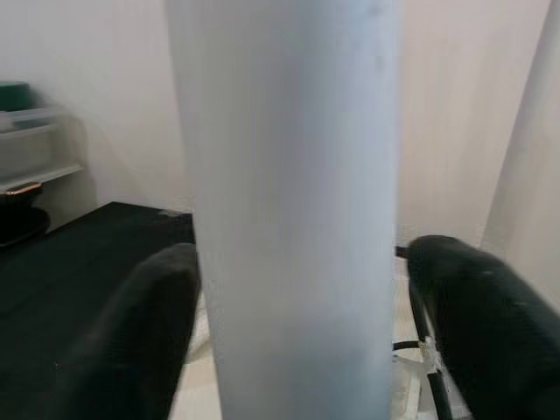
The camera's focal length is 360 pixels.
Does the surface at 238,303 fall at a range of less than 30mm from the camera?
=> no
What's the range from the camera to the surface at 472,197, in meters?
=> 0.658
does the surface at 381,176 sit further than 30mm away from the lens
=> yes
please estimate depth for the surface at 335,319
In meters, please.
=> 0.066
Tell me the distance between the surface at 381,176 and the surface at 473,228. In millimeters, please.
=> 709
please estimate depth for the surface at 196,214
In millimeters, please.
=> 70
